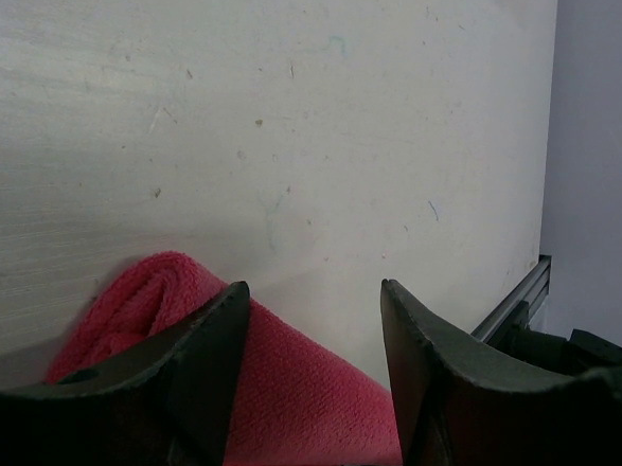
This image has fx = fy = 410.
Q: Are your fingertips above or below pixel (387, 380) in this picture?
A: above
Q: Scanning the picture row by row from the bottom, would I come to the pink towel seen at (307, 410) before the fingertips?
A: yes
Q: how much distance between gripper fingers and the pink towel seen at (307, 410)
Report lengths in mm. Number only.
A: 43
